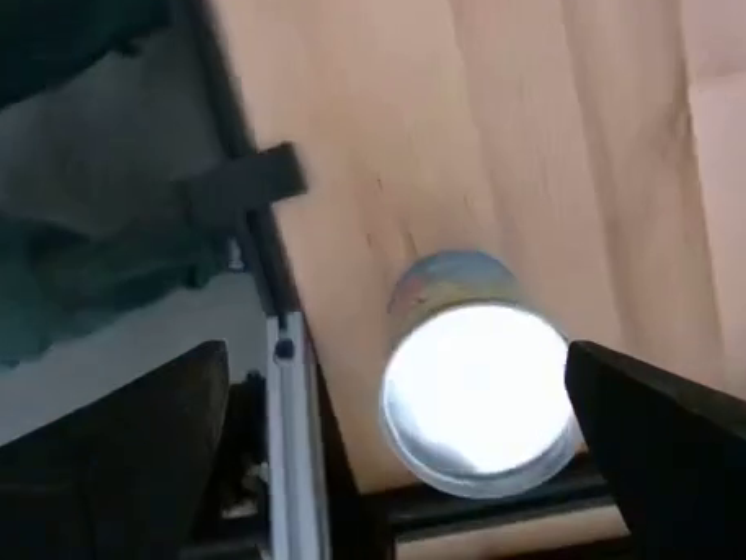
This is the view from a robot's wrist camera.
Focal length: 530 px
Question: Along the gripper's pointing direction, how far is the fingertip plane from the low silver-topped can?
(A) 0.8 inches
(B) 1.6 inches
Answer: B

Question: The gripper should point straight at the low silver-topped can. How far must it move in each in-plane direction?
(A) 1.1 inches right, then 1.7 inches down
(B) 1.1 inches left, then 1.7 inches down
(C) 1.1 inches left, then 1.7 inches up
(D) 1.1 inches right, then 1.7 inches up
Answer: A

